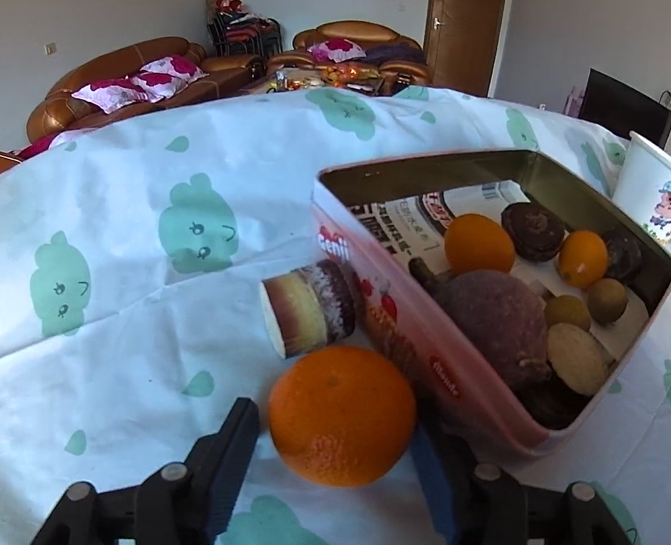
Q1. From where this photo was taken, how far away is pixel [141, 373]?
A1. About 12.4 cm.

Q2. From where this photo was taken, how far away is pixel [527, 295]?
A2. About 10.0 cm.

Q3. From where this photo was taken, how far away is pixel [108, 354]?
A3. About 12.9 cm.

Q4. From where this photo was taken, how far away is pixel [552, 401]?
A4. About 9.5 cm.

